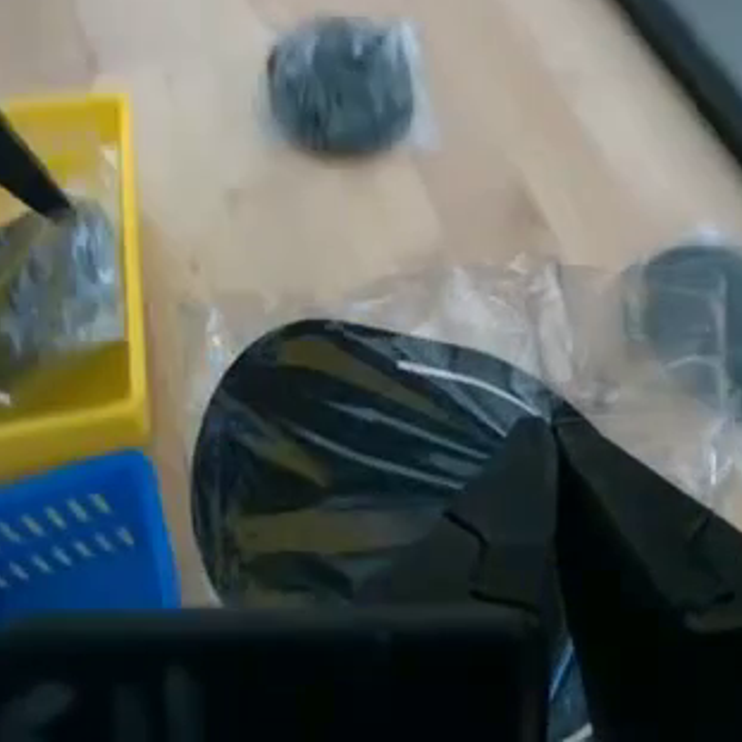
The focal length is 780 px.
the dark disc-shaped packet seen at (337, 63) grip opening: 75 mm
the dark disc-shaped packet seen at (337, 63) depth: 397 mm
